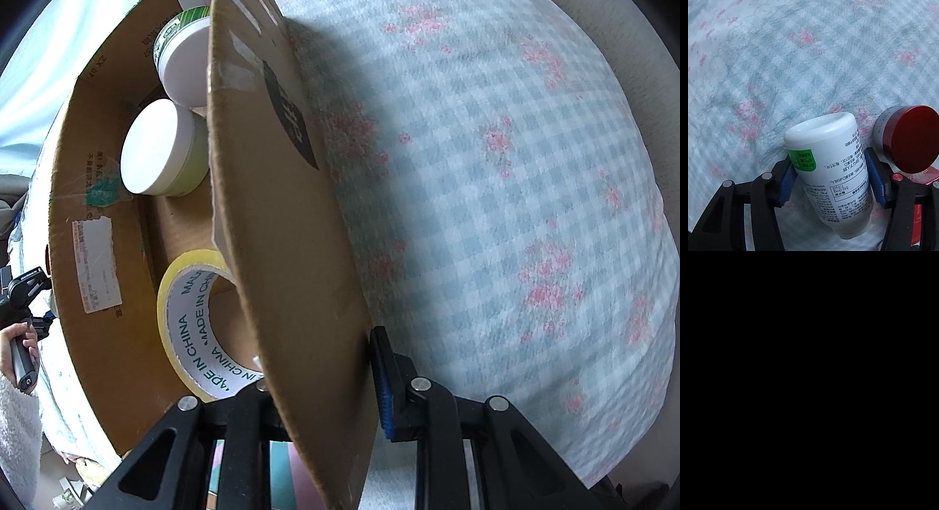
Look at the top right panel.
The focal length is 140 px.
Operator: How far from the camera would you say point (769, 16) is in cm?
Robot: The estimated depth of point (769, 16) from the camera is 11.8cm.
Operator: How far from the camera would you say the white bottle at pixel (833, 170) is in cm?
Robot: The estimated depth of the white bottle at pixel (833, 170) from the camera is 7.5cm.
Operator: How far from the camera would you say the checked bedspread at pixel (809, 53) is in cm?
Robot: The estimated depth of the checked bedspread at pixel (809, 53) from the camera is 11.9cm.
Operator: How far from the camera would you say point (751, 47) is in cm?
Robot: The estimated depth of point (751, 47) from the camera is 12.4cm.
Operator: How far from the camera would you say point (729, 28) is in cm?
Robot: The estimated depth of point (729, 28) from the camera is 12.4cm.
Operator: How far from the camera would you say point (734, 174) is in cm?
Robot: The estimated depth of point (734, 174) from the camera is 14.0cm.
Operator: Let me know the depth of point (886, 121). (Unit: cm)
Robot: Looking through the camera, point (886, 121) is about 9.6cm away.
